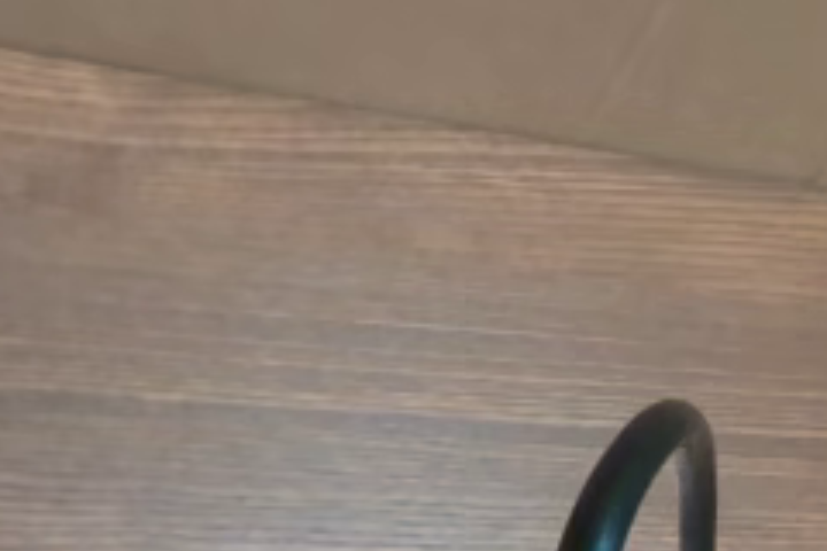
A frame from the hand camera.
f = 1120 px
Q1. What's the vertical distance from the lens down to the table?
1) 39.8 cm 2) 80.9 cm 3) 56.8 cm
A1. 1) 39.8 cm

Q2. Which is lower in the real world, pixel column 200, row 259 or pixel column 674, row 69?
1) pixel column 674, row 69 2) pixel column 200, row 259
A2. 2) pixel column 200, row 259

